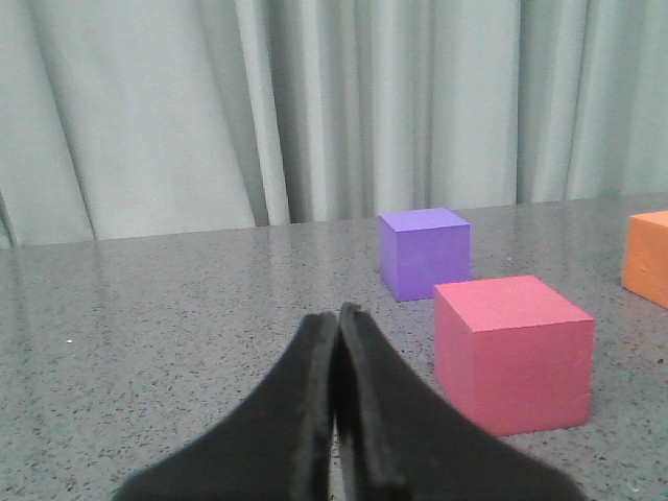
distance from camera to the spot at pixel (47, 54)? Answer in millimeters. 588
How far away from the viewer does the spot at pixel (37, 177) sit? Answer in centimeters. 60.9
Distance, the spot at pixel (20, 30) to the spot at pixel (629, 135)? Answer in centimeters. 77.2
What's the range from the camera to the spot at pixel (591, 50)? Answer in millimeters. 649
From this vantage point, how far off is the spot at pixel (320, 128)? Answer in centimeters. 64.0
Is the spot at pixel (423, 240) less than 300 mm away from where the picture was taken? no
